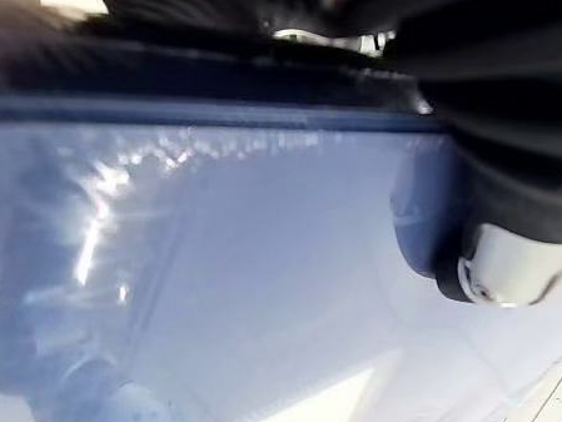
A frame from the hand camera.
The segment joining the surface at 301,375 and the surface at 377,272 has a length of 1.4 inches.
The camera's distance to the surface at 377,272 is greater than its distance to the surface at 279,184 by 0.9 inches.
The z-distance from the camera to the surface at 517,214 is 2.9 inches.
